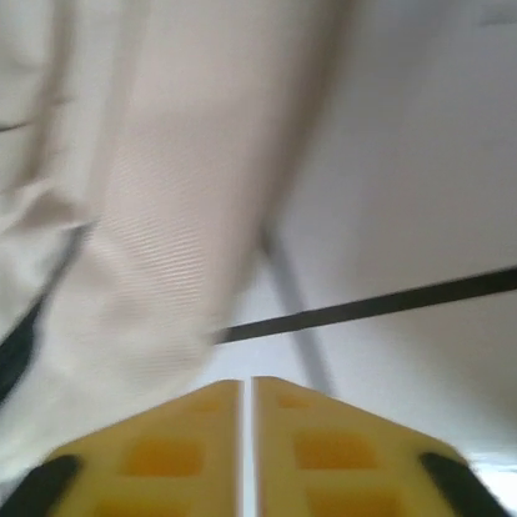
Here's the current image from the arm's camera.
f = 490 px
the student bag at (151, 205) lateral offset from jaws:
left 2.5 cm
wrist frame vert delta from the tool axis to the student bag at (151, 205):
up 2.0 cm
